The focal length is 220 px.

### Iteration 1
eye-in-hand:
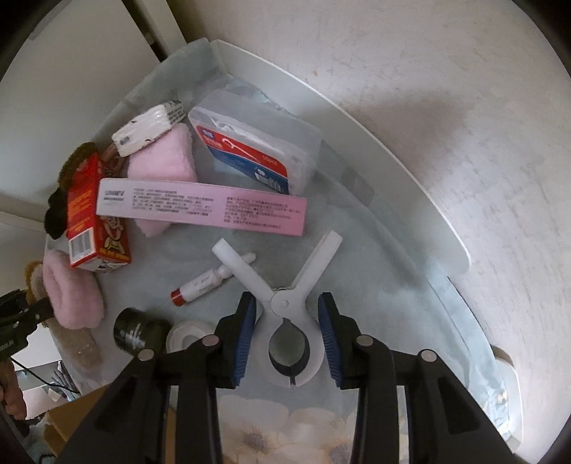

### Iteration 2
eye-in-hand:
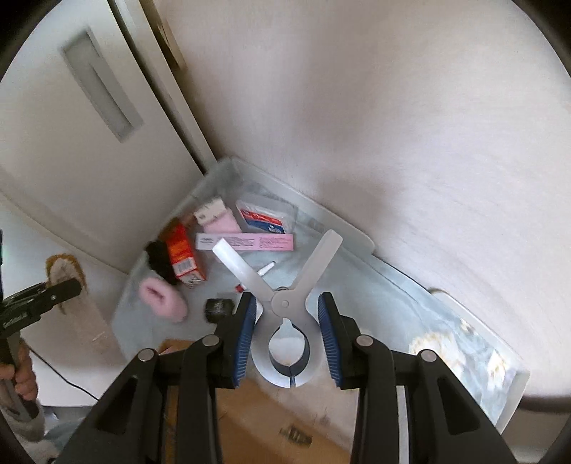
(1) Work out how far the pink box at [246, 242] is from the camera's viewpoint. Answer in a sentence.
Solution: The pink box at [246, 242] lies at roughly 333 millimetres from the camera.
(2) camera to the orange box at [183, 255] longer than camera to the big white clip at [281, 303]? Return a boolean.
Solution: true
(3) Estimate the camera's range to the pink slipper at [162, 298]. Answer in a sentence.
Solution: The distance from the camera to the pink slipper at [162, 298] is 291 millimetres.
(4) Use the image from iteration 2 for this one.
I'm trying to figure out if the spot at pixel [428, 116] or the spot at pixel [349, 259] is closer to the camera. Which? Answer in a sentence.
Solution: In the depth comparison of the spot at pixel [428, 116] and the spot at pixel [349, 259], the closer one is the spot at pixel [428, 116].
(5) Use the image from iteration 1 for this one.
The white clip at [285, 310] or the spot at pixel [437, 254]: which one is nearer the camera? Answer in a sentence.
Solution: Checking the white clip at [285, 310] against the spot at pixel [437, 254], the one with less depth is the white clip at [285, 310].
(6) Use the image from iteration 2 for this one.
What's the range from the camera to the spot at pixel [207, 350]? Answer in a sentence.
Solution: Along the camera's viewing axis, the spot at pixel [207, 350] is 70 millimetres out.
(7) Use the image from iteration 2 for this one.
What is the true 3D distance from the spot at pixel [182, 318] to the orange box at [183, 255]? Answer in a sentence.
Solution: The spot at pixel [182, 318] and the orange box at [183, 255] sit about 100 millimetres from each other.
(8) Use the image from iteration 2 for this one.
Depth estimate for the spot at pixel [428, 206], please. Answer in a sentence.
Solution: Relative to the camera, the spot at pixel [428, 206] sits at a depth of 168 millimetres.
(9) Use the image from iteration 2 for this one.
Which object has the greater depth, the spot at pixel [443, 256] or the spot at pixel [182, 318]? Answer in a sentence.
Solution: In terms of distance to the camera, between the spot at pixel [443, 256] and the spot at pixel [182, 318] the larger belongs to the spot at pixel [182, 318].
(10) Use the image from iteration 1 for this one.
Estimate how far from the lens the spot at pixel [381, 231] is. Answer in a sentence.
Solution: The distance from the camera to the spot at pixel [381, 231] is 173 millimetres.
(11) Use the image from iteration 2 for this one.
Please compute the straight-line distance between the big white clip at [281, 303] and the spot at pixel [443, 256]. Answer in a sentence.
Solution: The actual distance between the big white clip at [281, 303] and the spot at pixel [443, 256] is close to 195 millimetres.
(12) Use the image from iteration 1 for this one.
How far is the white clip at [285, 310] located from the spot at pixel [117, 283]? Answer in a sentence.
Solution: A straight line from the white clip at [285, 310] to the spot at pixel [117, 283] would be 197 millimetres long.
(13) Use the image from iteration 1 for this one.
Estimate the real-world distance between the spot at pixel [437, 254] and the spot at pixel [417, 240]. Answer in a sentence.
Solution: The distance separating the spot at pixel [437, 254] and the spot at pixel [417, 240] is roughly 24 millimetres.
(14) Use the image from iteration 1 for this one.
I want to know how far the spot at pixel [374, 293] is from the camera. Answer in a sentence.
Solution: The distance between the lens and the spot at pixel [374, 293] is 166 millimetres.
